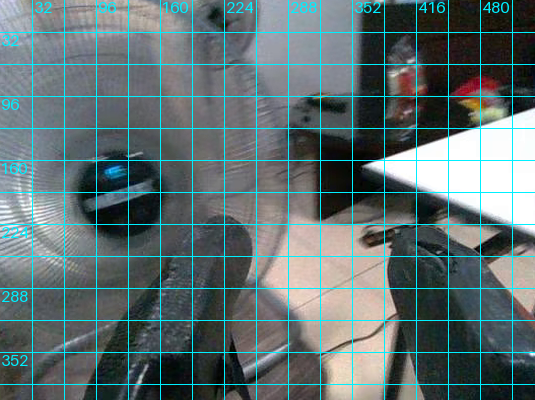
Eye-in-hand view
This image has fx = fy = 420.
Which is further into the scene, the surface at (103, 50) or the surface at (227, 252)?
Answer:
surface at (103, 50)
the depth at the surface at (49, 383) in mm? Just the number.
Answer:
526
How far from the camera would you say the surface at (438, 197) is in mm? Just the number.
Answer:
472
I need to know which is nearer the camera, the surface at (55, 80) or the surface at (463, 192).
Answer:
surface at (55, 80)
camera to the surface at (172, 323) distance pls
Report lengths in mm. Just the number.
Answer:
61
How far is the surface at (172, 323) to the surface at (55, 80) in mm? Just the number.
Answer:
408
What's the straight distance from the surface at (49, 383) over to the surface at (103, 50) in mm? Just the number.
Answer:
409
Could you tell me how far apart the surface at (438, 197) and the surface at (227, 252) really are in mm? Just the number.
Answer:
442
